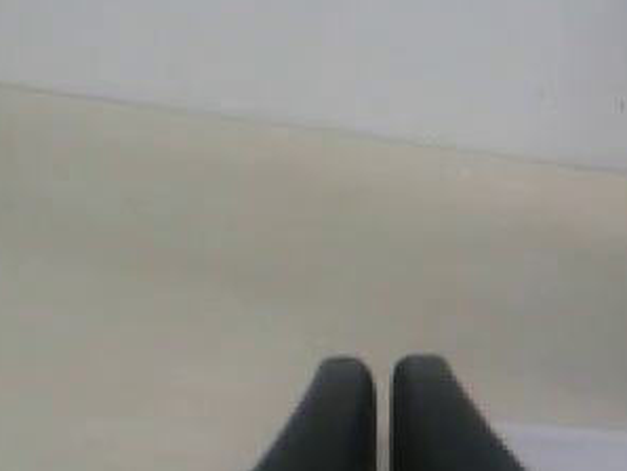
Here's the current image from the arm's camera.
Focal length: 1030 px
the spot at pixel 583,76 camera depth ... 66.3 cm
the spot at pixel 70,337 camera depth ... 48.0 cm
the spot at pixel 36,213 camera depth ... 57.4 cm
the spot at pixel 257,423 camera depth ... 43.7 cm
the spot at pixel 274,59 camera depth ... 68.3 cm
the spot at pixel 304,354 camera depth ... 48.1 cm
